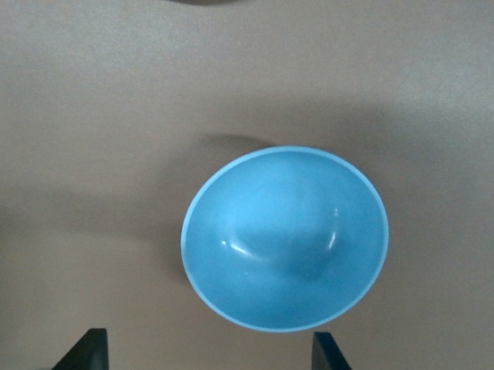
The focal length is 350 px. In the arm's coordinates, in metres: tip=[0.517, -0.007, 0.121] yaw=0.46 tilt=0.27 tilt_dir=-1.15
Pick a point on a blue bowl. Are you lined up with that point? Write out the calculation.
Blue bowl: pixel (285, 236)
Where the gripper would land: (219, 251)
Gap right in the picture ≈ 0.052 m
Gap up in the picture ≈ 0.004 m
Picture right, in the arm's axes = (cos(yaw), sin(yaw)) = (cos(0.46), sin(0.46)) = (0.896, 0.444)
Picture up, in the arm's axes = (-sin(yaw), cos(yaw)) = (-0.444, 0.896)
Move = gap right × picture right + gap up × picture up = 0.052 × (0.896, 0.444) + 0.004 × (-0.444, 0.896) = (0.045, 0.027) m
New position = tip + move = (0.517, -0.007) + (0.045, 0.027) = (0.562, 0.020) m
Length of the move = √(0.045² + 0.027²) = 0.052 m
Lined up (within 0.02 m)? 0.052 ≥ 0.02, so no
